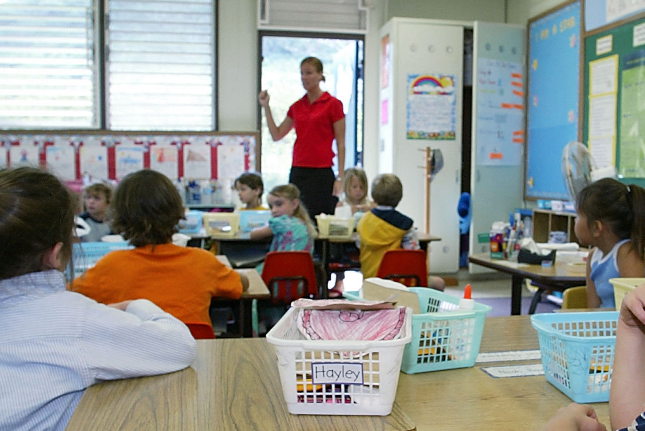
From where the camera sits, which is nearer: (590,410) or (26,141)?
(590,410)

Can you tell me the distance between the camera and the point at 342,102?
730 centimetres

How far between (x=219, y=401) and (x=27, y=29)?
6613 millimetres

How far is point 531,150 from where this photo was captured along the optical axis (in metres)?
6.75

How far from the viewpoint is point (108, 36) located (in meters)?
7.17

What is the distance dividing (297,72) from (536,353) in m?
6.27

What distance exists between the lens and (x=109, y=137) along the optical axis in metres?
7.13

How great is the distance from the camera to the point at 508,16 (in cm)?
739

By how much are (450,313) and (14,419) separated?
819 mm

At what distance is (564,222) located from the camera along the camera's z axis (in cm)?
580

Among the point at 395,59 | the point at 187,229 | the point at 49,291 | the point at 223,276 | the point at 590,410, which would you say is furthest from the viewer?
the point at 395,59

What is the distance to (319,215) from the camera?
538 cm

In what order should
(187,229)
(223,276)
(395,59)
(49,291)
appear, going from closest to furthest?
1. (49,291)
2. (223,276)
3. (187,229)
4. (395,59)

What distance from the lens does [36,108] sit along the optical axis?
7150 millimetres

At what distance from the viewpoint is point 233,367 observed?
1.57 m

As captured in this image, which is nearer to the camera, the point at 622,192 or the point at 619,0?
the point at 622,192

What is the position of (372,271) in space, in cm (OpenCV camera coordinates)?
(29, 32, 422)

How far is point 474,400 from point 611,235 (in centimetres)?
155

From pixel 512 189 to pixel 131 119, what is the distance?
3682 millimetres

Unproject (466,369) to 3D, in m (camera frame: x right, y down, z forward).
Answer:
(0.31, 0.33, 1.54)

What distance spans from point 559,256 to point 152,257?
7.36ft

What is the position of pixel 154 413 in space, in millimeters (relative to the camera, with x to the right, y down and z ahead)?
(-278, 332, 1252)
